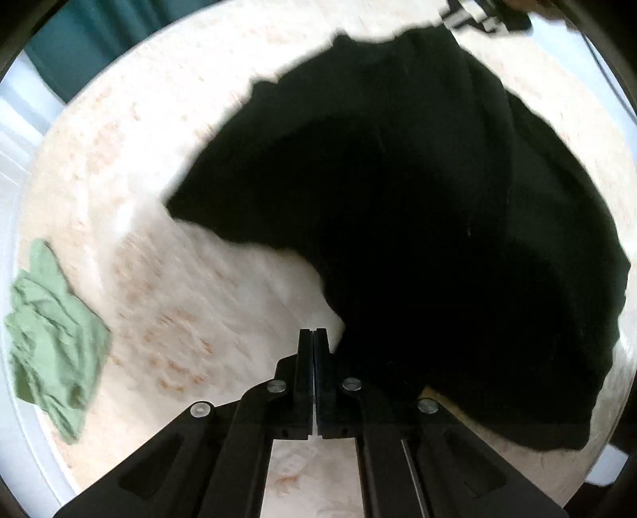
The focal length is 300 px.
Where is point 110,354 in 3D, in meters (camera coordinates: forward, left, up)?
(0.239, 0.215, -0.083)

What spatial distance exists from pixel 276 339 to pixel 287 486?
13.7 cm

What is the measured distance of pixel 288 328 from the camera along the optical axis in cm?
25.2

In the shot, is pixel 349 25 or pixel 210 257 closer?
pixel 210 257

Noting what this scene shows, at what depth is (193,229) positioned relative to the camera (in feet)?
0.903

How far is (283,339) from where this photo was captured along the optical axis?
250 mm

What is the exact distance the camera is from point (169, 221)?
0.276 metres

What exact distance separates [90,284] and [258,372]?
0.707 ft

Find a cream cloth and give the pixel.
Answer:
(179, 279)

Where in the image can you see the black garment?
(398, 207)

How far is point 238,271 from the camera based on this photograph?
26.5 cm

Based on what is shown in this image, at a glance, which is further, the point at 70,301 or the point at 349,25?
the point at 349,25

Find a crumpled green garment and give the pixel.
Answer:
(52, 339)

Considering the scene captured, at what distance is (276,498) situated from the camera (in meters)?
0.207

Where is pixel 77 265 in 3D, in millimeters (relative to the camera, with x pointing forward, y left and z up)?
(260, 284, 10)

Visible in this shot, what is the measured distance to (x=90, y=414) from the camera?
0.718 ft

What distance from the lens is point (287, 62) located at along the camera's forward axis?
34.3 centimetres

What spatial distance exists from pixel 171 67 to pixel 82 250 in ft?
1.045

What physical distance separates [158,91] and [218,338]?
37.3 centimetres
